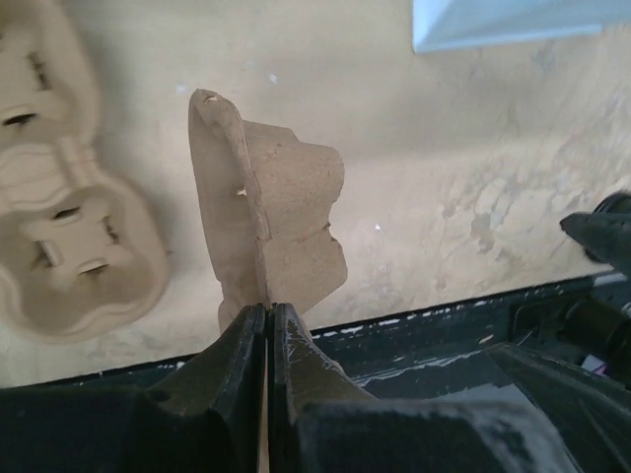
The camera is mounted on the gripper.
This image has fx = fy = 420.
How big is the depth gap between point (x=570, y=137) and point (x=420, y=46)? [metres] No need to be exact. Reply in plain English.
The depth offset of point (x=570, y=137) relative to point (x=420, y=46) is 0.09 m.
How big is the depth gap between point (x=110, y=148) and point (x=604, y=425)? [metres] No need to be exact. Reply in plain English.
The depth offset of point (x=110, y=148) relative to point (x=604, y=425) is 0.14 m.
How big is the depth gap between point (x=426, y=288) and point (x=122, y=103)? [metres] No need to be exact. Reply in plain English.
The depth offset of point (x=426, y=288) relative to point (x=122, y=103) is 0.15 m.
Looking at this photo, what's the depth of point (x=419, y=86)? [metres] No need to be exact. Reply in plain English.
The range from the camera to point (x=419, y=86) is 0.38 m.
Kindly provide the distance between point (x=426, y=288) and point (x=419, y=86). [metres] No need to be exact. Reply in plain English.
The distance from point (x=426, y=288) to point (x=419, y=86) is 0.20 m.
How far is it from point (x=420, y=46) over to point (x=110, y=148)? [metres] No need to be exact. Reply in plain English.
In the real scene, point (x=420, y=46) and point (x=110, y=148) are separated by 0.26 m, point to point.
